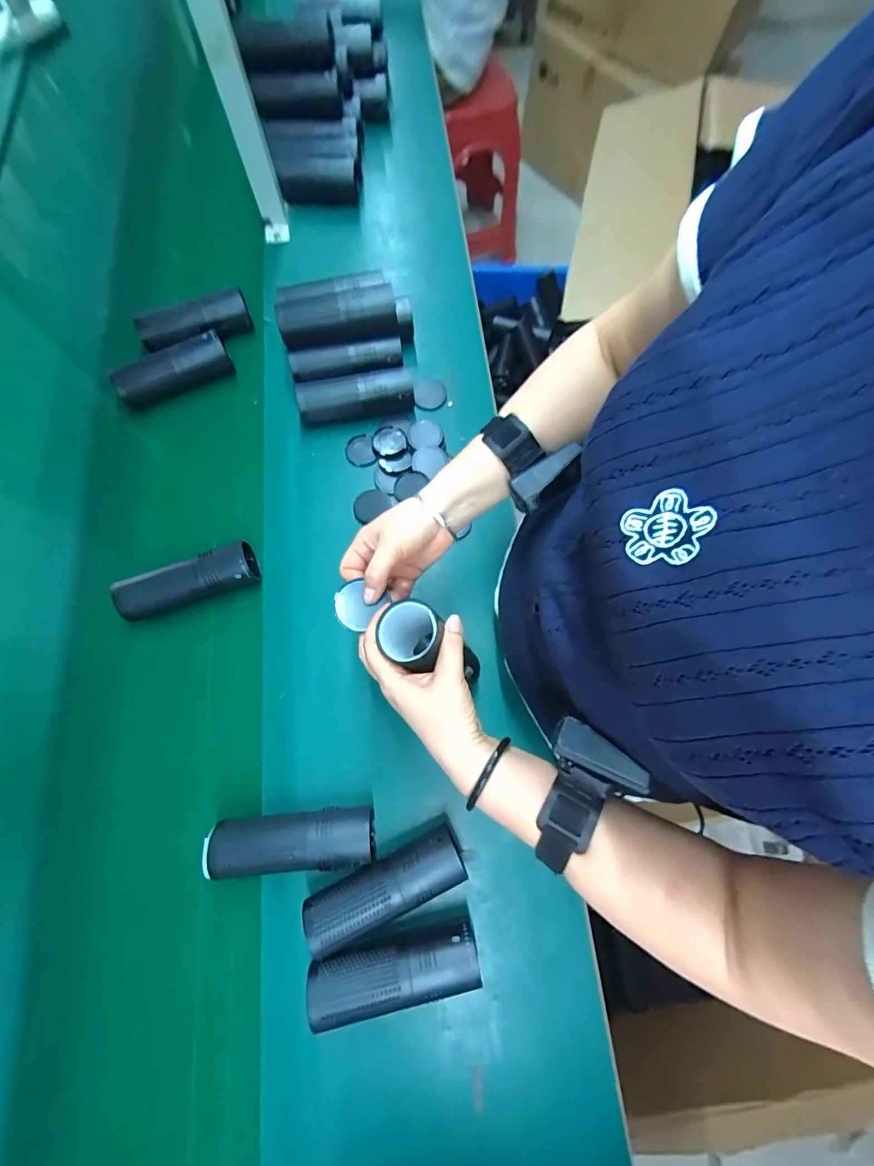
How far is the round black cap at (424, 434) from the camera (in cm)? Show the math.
Endpoints: (408, 434), (443, 434)
Physical span ~ 5.0 cm
Apparent span = 443 - 408 = 35 px
Focal length ~ 440 px
Depth = focal length * physical span / apparent span = 440 * 5.0 / 35 = 62.9 cm
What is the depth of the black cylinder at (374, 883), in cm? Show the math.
Endpoints: (305, 934), (459, 848)
Physical span ~ 18.0 cm
Apparent span = sqrt((459 - 305)**2 + (934 - 848)**2) = 176 px
Depth = focal length * physical span / apparent span = 440 * 18.0 / 176 = 45.0 cm
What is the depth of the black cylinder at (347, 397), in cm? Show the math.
Endpoints: (297, 408), (414, 388)
Physical span ~ 16.9 cm
Apparent span = sqrt((414 - 297)**2 + (408 - 388)**2) = 119 px
Depth = focal length * physical span / apparent span = 440 * 16.9 / 119 = 62.5 cm
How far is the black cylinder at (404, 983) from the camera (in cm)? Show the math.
Endpoints: (305, 998), (477, 950)
Physical span ~ 17.4 cm
Apparent span = sqrt((477 - 305)**2 + (998 - 950)**2) = 179 px
Depth = focal length * physical span / apparent span = 440 * 17.4 / 179 = 42.8 cm
